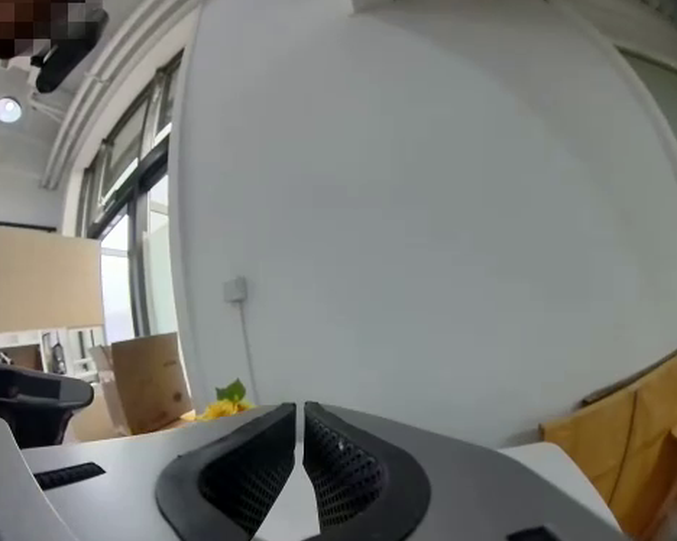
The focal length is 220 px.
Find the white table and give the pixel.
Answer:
(546, 457)

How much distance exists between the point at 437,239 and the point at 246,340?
680mm

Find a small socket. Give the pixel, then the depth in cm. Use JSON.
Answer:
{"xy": [237, 290], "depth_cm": 71.5}

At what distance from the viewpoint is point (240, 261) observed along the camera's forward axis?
0.730m

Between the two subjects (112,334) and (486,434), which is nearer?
(486,434)

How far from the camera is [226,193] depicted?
777 mm

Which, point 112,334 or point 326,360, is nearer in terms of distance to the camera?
point 326,360

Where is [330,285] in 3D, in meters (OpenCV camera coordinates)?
(-0.022, 0.043, 0.632)

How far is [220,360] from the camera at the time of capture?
2.365ft

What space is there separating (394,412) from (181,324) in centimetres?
88.9

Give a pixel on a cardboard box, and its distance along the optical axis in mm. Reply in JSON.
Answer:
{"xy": [148, 373], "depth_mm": 658}

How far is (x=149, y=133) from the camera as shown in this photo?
1644mm

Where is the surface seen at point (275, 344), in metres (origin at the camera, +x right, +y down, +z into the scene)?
(-0.202, 0.242, 0.662)

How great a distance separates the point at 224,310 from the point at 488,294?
33.07 inches

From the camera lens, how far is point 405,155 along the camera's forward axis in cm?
60.9

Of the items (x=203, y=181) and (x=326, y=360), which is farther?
(x=203, y=181)

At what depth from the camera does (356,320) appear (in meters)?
0.601

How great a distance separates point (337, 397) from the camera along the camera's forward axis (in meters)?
0.583

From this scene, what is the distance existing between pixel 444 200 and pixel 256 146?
2.214ft

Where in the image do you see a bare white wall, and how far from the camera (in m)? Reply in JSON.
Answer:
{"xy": [449, 220], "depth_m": 0.565}

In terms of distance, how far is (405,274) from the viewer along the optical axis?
58.1 cm
